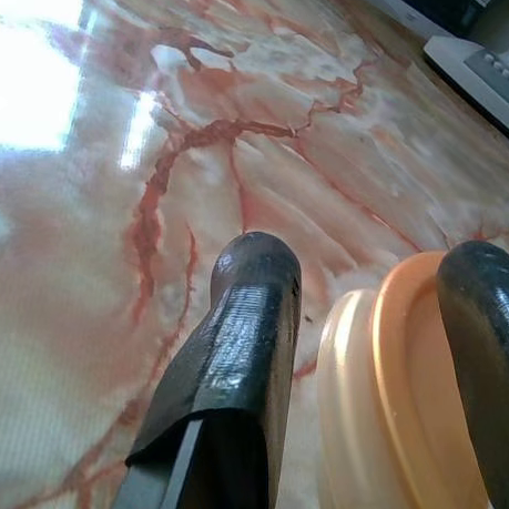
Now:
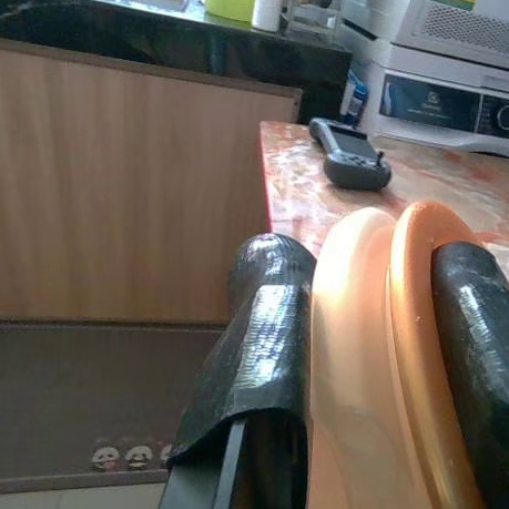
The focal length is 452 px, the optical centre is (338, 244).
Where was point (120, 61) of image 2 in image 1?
out of view
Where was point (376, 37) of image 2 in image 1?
out of view
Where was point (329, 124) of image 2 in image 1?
out of view
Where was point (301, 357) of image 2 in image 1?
on the gripper
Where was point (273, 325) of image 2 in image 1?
on the gripper
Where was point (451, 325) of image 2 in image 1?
on the gripper
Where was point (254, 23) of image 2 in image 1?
out of view
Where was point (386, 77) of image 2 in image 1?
out of view
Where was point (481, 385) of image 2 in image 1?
on the gripper
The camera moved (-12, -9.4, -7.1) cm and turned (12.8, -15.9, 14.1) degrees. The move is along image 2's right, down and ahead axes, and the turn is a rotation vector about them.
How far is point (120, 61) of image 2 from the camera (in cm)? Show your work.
Match in image 1: out of view, so can't triangulate
Depth: about 80.3 cm
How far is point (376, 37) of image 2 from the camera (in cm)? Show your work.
Match in image 1: out of view, so can't triangulate
Depth: about 84.5 cm
